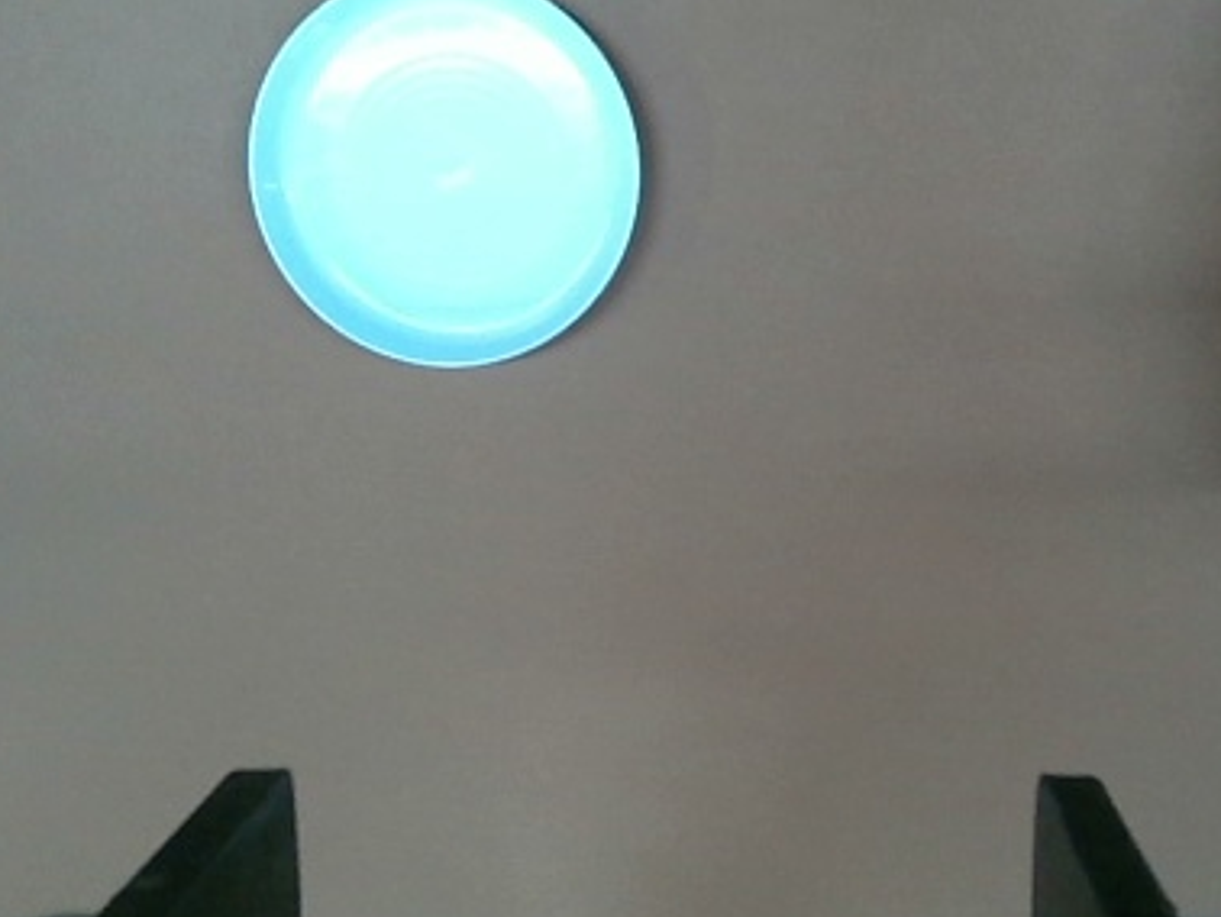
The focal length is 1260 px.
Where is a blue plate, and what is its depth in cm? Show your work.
Position in the image: (444, 163)
Edge pixels: (250, 167), (637, 167)
Size in the image = 637 - 250 = 387 px
Actual size ≈ 18.4 cm
Depth = focal length * actual size / size in the image = 1260 * 18.4 / 387 = 59.9 cm
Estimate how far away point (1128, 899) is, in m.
0.119
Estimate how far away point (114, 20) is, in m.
0.594
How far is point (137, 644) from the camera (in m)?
0.652
